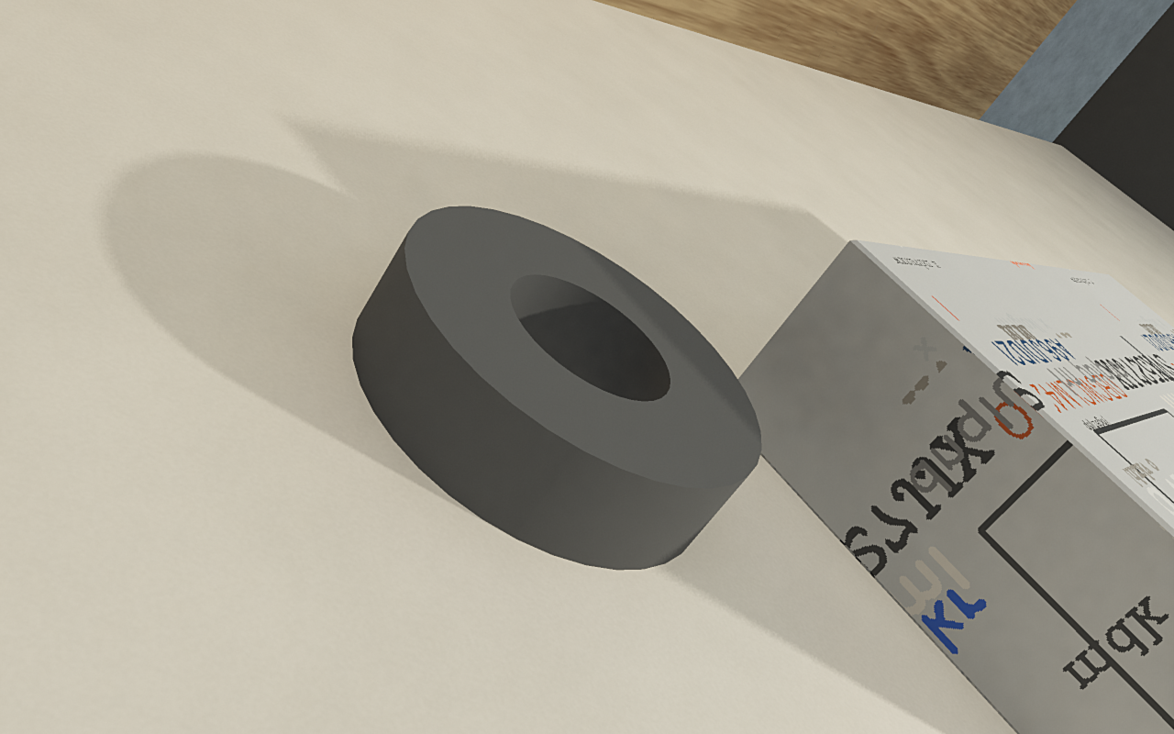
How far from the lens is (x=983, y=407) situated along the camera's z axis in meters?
0.21

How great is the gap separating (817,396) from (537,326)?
0.06 metres

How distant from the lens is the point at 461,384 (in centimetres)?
16.2

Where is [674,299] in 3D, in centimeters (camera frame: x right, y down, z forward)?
(2.2, -1.7, 27.9)

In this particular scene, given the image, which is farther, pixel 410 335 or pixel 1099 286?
pixel 1099 286

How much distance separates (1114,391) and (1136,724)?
0.265 ft

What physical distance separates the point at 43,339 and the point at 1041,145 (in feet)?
4.18

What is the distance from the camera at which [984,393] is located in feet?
0.68

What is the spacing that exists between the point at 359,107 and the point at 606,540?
0.14 metres

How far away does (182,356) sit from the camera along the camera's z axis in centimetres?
15.8

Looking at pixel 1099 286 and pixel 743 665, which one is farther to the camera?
pixel 1099 286

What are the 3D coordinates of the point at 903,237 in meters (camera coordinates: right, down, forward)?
(0.136, -0.056, 0.483)

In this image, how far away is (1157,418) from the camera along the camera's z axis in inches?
9.86

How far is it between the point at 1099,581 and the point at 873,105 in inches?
23.49

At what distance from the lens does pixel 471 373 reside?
0.527 feet

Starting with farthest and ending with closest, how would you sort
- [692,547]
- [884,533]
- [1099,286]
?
[1099,286] → [884,533] → [692,547]

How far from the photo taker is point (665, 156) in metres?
0.37

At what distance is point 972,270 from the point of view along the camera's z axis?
0.864 feet

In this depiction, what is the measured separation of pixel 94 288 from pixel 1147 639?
0.585ft

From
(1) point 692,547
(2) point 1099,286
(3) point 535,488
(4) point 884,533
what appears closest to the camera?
(3) point 535,488

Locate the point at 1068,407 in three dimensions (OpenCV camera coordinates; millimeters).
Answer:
(92, 8, 214)

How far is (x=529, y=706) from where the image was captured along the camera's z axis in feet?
0.47

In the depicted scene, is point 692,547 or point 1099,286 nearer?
point 692,547
